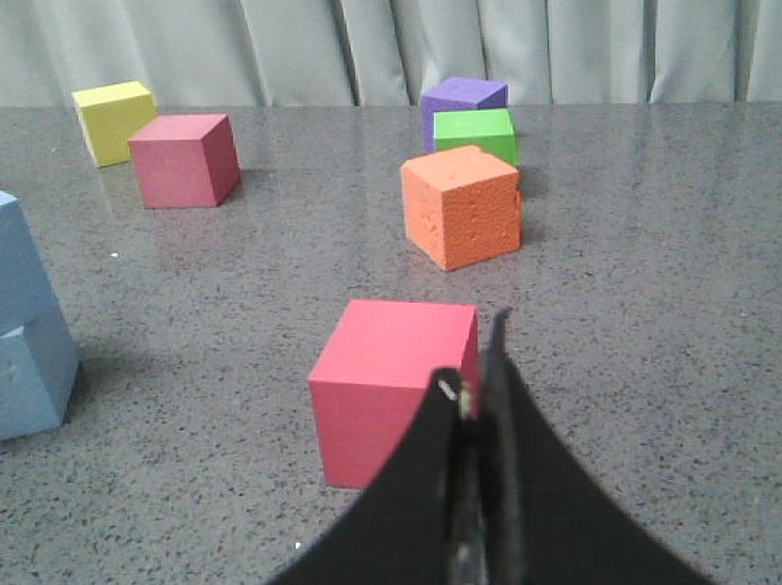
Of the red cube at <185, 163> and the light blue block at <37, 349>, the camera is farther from the red cube.
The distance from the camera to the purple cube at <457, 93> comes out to twenty-five inches.
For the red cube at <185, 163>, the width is three inches.
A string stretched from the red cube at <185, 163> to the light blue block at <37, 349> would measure ten inches.
